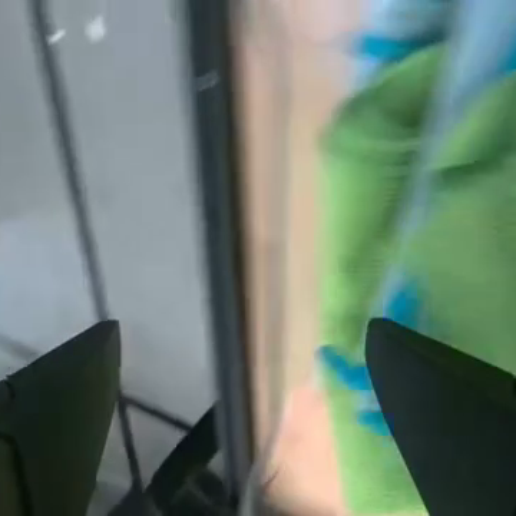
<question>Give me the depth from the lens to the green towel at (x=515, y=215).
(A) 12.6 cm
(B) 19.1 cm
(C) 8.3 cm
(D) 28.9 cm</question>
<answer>(A) 12.6 cm</answer>
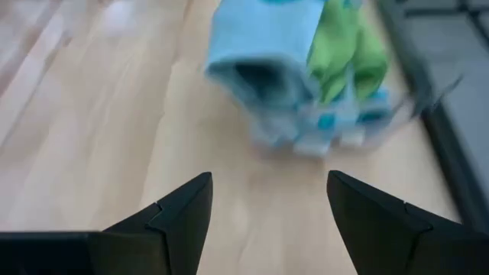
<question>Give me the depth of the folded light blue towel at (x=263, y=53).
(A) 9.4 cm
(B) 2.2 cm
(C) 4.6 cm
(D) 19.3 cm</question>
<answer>(D) 19.3 cm</answer>
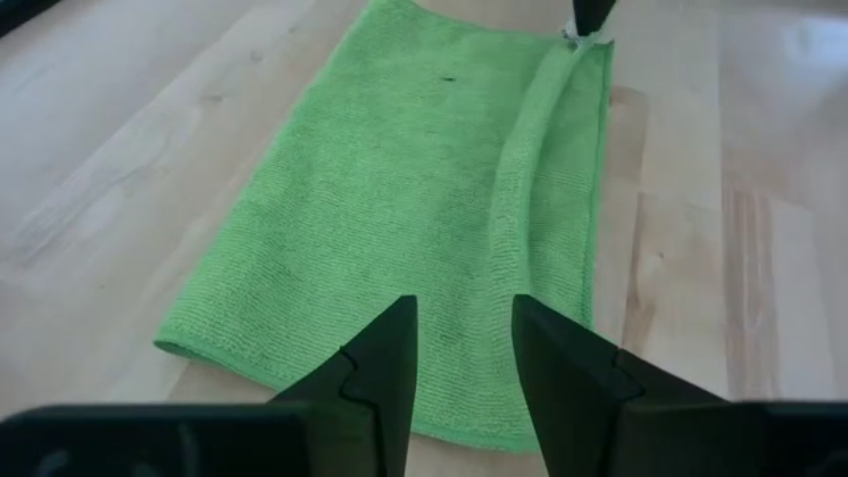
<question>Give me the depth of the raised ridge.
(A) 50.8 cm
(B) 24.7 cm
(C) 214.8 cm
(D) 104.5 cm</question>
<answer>(B) 24.7 cm</answer>
